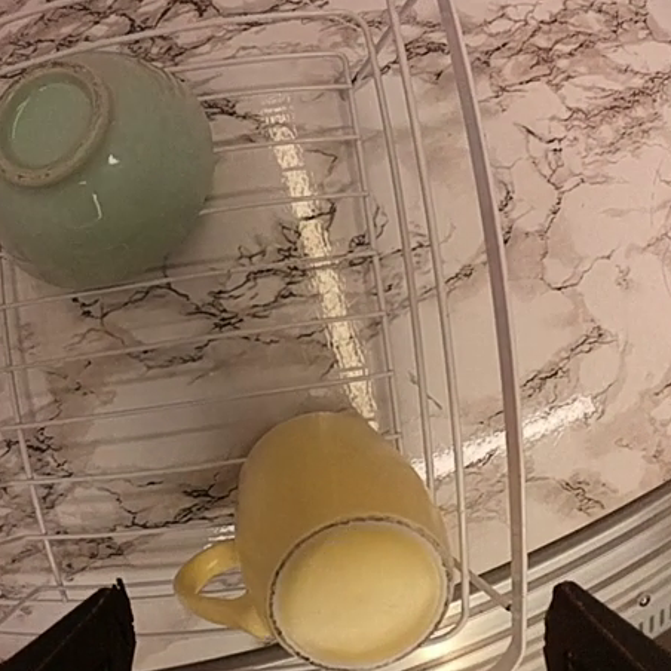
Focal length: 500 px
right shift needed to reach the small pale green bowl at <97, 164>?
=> No.
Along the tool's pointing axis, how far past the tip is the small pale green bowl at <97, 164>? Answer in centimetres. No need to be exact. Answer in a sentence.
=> The fingertips would draw even with the small pale green bowl at <97, 164> after a forward move of 12 centimetres.
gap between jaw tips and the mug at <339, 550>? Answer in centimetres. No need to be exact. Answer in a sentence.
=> From the end effector fingertips to the mug at <339, 550> it is 4 centimetres.
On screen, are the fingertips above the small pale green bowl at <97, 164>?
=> No.
